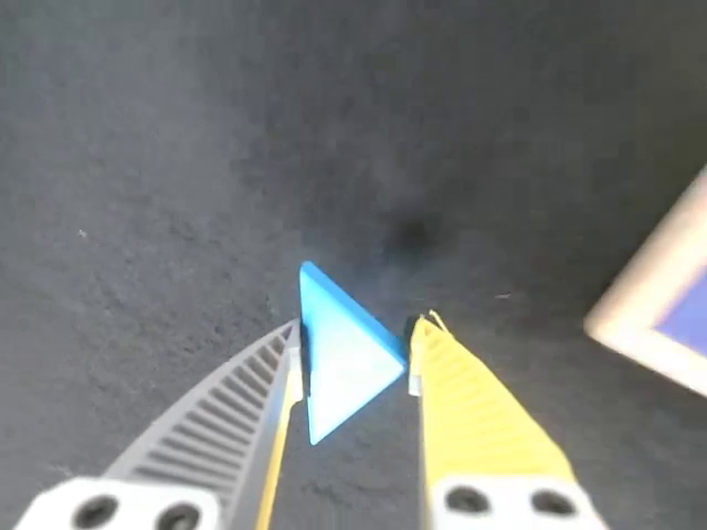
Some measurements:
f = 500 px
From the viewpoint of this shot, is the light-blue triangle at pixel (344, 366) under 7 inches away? Yes
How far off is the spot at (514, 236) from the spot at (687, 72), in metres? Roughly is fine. Looks like 0.05 metres.
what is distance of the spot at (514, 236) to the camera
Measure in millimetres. I'd estimate 137 millimetres.
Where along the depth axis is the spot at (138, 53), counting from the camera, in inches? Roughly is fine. 5 inches from the camera.
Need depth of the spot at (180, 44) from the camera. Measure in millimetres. About 128 millimetres.
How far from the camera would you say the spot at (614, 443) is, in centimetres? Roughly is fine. Close to 16 centimetres.
